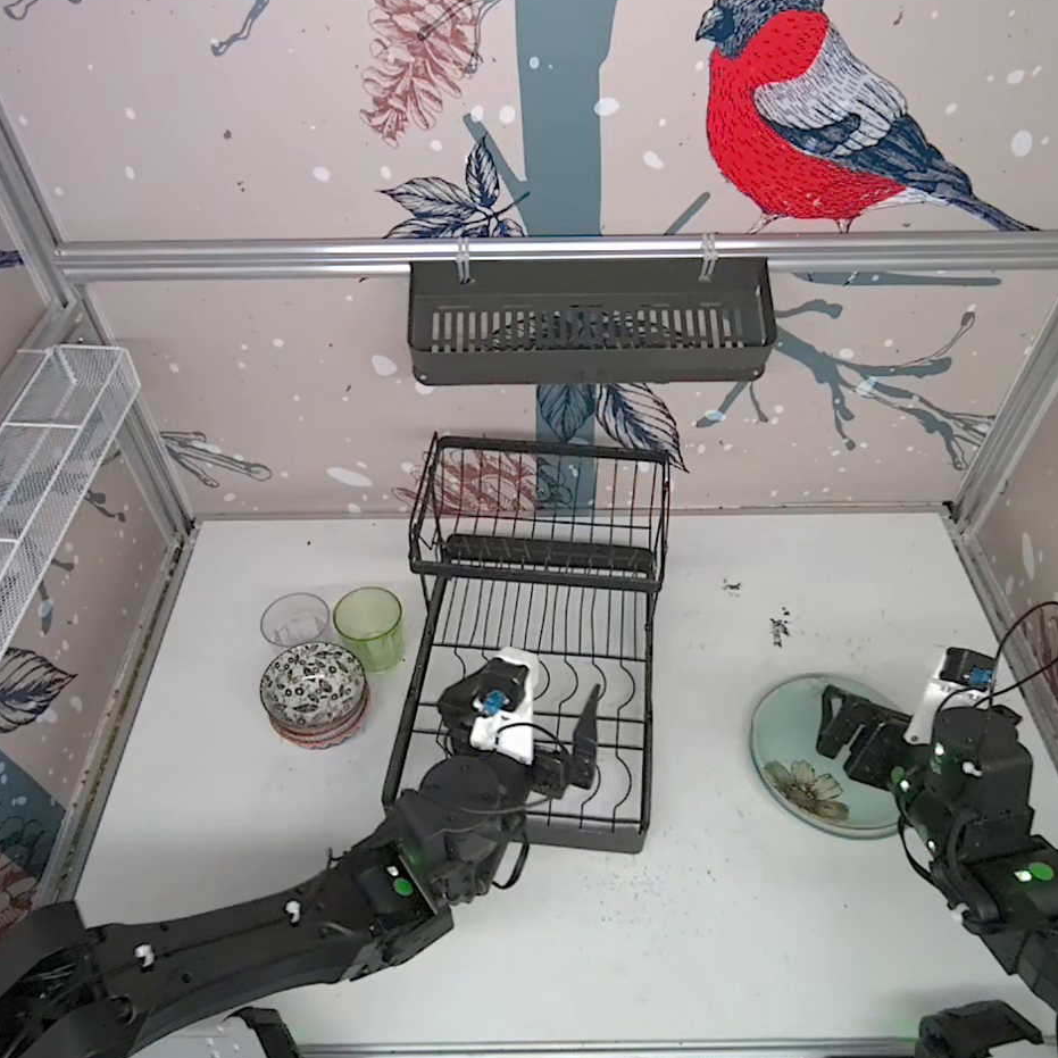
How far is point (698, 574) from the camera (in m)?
1.165
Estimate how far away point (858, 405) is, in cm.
114.4
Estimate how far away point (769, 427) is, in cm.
117.2
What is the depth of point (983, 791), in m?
0.591
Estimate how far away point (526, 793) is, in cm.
67.3
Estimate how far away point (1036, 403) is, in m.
1.100
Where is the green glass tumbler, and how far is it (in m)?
(366, 619), 1.033 m
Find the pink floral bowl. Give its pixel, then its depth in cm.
(321, 684), 99.0 cm
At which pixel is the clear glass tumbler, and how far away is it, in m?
(307, 619), 1.059 m
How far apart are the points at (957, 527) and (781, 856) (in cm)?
64.5
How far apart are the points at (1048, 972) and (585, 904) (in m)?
0.442
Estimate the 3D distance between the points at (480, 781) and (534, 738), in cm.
39.4
